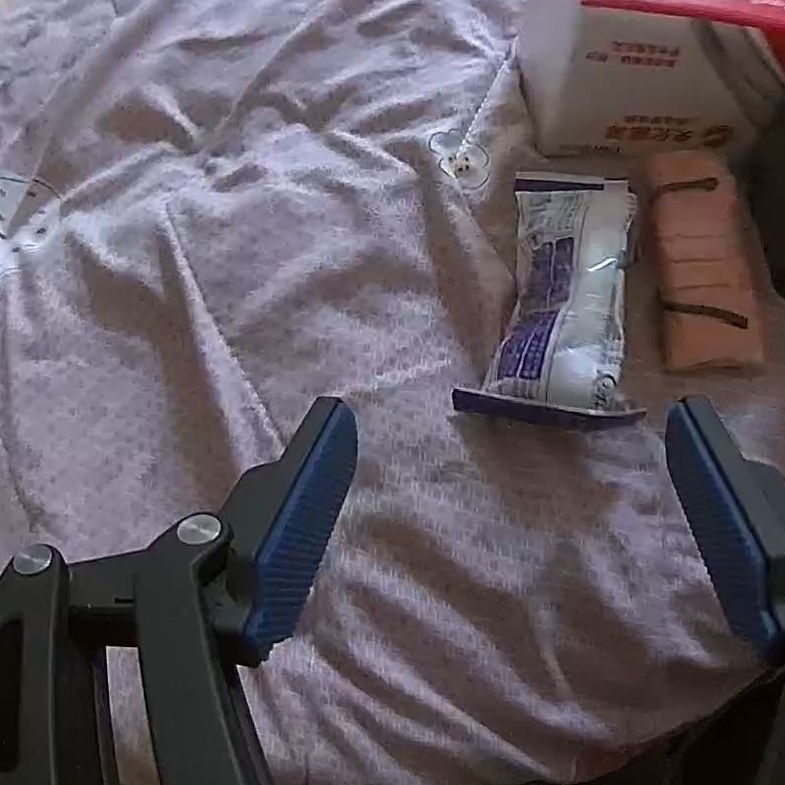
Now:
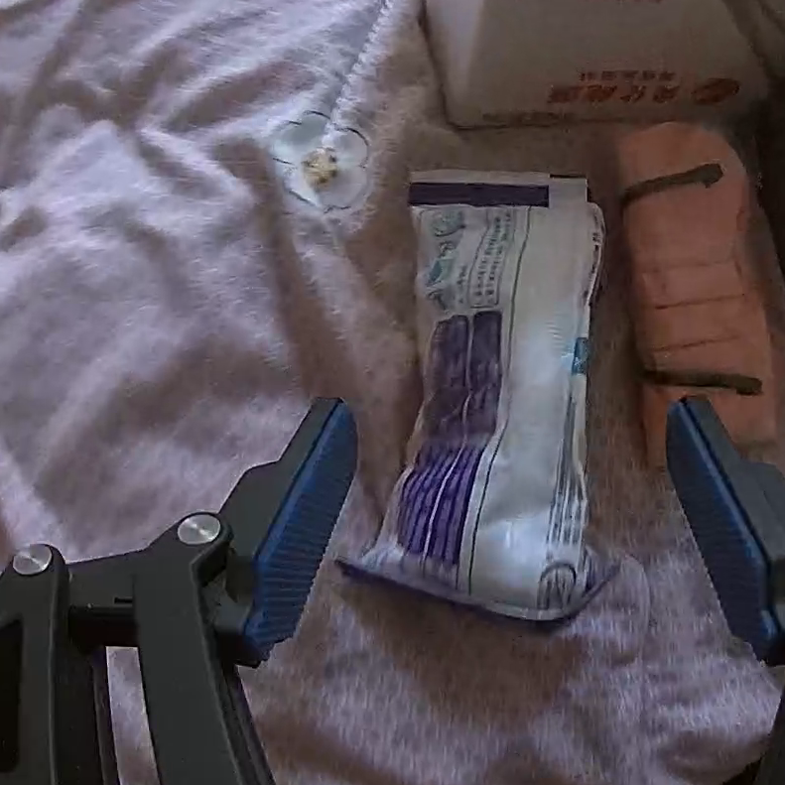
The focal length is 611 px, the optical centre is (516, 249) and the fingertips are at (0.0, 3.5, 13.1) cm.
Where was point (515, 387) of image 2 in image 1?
[580, 275]
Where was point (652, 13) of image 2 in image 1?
[669, 76]
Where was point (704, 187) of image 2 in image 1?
[705, 191]
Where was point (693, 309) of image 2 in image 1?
[697, 264]
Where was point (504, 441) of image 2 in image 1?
[573, 303]
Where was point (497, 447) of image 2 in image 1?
[569, 306]
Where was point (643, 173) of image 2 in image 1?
[664, 179]
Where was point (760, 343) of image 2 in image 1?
[747, 293]
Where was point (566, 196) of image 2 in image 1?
[614, 189]
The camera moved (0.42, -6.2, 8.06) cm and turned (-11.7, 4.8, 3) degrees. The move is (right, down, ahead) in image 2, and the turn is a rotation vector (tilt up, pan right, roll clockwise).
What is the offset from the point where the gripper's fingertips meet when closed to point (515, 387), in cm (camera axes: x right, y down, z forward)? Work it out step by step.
In image 1: (580, 275)
Lens distortion: small
With the camera's turn undone = (580, 275) rotated by (11.7, -4.8, -3) degrees = (527, 147)
Shift in y = 147 - 387 = -240 px
Pixels from centre = 147 - 249 = -102 px
Depth = (focal length · move down - pixels from centre · move ahead) / shift = (611 · (-6.2) - (-102) · 8.06) / (-240) = (-3788.2 - (-822.12)) / (-240) = -2966.08 / (-240) = 12.4 cm
Right of the camera = (x - centre x) · depth / focal length = (515 - 516) · 12.4 / 611 = 0.0 cm
Down from the camera = (y - centre y) · depth / focal length = (387 - 249) · 12.4 / 611 = 2.8 cm
Offset = (right, down, depth) - fingertips = (0.0, 2.8, 12.4) - (0.0, 3.5, 13.1) = (0.0, -0.7, -0.7) cm
If I closed now, would that point be between the fingertips? yes
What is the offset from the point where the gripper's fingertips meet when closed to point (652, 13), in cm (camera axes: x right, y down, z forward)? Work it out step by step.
In image 1: (669, 76)
Lens distortion: large, but it has little effect on this depth
With the camera's turn undone = (669, 76) rotated by (11.7, -4.8, -3) degrees = (613, -72)
Shift in y = -72 - 13 = -85 px
Pixels from centre = -72 - 249 = -321 px
Depth = (focal length · move down - pixels from centre · move ahead) / shift = (611 · (-6.2) - (-321) · 8.06) / (-85) = (-3788.2 - (-2587.26)) / (-85) = -1200.94 / (-85) = 14.1 cm
Right of the camera ≈ 3.4 cm
Down from the camera ≈ -5.9 cm
Offset = (right, down, depth) - fingertips = (3.4, -5.9, 14.1) - (0.0, 3.5, 13.1) = (3.4, -9.4, 1.0) cm
If I closed now, would that point be between the fingertips? no
